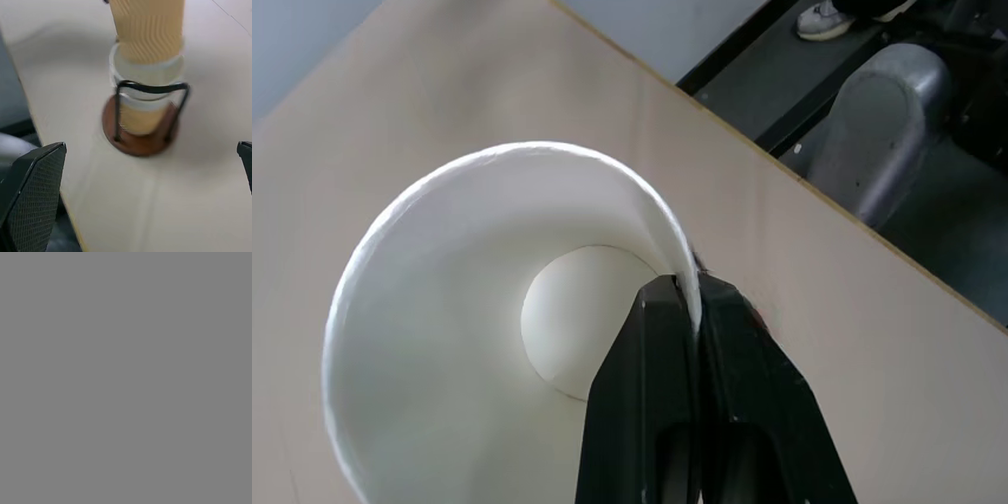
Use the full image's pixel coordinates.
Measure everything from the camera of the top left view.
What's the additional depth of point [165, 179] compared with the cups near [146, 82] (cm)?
8.2
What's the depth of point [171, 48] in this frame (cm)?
19.5
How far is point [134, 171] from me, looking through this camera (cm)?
29.7
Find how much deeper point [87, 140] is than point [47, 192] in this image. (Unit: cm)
23.3
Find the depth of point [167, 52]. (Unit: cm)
19.5
